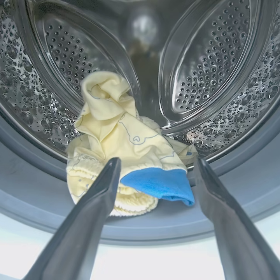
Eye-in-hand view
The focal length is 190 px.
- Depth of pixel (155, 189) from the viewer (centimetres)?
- 18.1 centimetres
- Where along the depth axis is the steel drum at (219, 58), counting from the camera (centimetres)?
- 41.2 centimetres
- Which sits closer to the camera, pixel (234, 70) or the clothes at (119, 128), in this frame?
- the clothes at (119, 128)
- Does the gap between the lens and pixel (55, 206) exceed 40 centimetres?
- no
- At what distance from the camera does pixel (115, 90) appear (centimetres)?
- 27.3 centimetres
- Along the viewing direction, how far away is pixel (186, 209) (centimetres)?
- 18.2 centimetres
